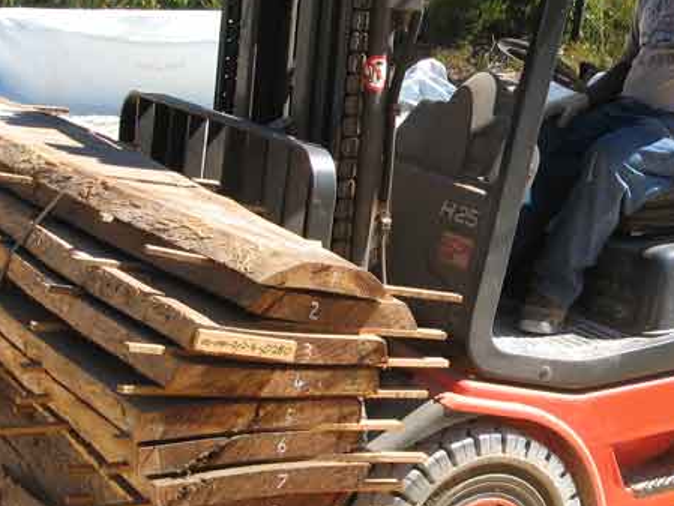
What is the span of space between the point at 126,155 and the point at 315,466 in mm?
1313

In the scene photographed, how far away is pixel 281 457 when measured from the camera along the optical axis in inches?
139

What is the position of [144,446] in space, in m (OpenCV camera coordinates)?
(-0.40, 0.41, 3.31)

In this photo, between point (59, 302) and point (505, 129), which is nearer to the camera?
point (59, 302)

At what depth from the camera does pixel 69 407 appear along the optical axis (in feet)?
11.7

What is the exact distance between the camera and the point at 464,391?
4.20 meters

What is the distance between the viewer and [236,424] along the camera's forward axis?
135 inches

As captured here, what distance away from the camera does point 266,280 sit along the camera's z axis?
3.28 m

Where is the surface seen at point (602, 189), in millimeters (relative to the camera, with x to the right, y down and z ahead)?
(804, -189, 4545)

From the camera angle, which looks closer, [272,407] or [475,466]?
[272,407]

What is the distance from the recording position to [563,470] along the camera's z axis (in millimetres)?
4391

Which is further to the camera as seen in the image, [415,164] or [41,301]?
[415,164]

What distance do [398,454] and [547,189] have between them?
4.31 ft

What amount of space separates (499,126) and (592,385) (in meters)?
0.81

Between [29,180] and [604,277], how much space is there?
70.9 inches

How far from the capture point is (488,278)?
13.8 feet

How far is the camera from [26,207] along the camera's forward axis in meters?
3.94

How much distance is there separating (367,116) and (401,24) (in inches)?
11.4

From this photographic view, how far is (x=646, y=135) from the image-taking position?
4.63m

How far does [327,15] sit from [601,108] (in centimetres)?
109

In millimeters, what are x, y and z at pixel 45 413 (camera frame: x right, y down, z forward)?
(-701, 385, 3807)
